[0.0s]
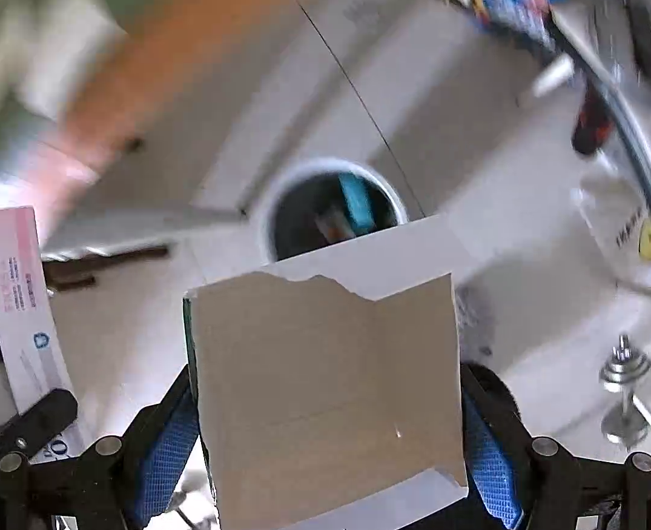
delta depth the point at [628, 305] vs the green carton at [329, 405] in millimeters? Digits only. 588
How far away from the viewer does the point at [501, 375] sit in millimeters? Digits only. 801
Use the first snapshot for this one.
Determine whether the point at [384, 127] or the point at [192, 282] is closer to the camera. point at [384, 127]
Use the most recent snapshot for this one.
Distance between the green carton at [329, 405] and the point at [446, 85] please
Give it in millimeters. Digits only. 846
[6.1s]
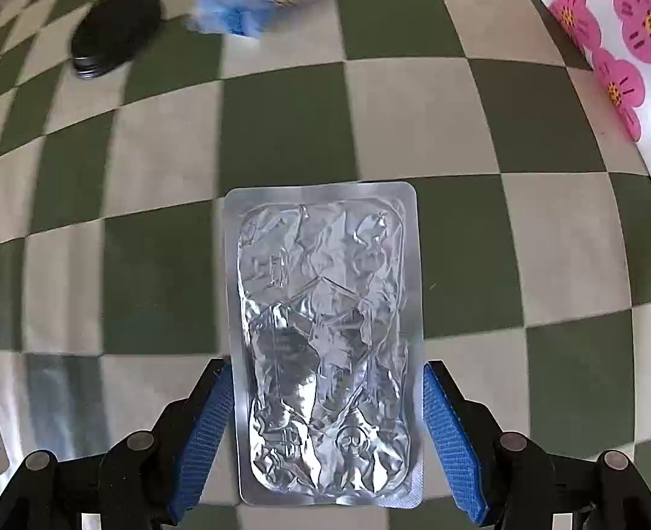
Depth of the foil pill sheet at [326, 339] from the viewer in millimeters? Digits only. 119
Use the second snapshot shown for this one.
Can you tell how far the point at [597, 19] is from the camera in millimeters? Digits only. 162
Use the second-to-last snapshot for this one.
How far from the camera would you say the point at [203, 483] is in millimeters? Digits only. 1145
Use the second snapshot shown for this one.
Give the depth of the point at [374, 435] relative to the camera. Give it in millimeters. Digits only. 113
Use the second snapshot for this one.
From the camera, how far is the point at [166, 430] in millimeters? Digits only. 77
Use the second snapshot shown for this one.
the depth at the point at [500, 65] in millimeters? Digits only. 196
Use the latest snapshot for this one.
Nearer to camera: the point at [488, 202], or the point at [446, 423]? point at [446, 423]
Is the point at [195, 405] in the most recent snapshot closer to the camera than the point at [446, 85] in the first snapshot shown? yes
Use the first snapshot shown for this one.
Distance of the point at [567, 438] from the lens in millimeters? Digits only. 758
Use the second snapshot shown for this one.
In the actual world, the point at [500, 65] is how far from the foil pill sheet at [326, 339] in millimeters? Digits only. 201
